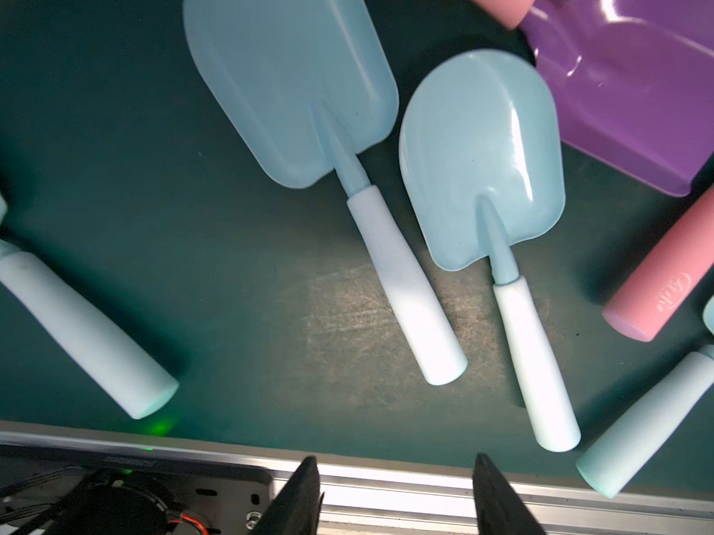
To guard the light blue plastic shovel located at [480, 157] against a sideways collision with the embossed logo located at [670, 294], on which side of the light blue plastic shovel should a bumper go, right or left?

right

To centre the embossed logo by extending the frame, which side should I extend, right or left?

right

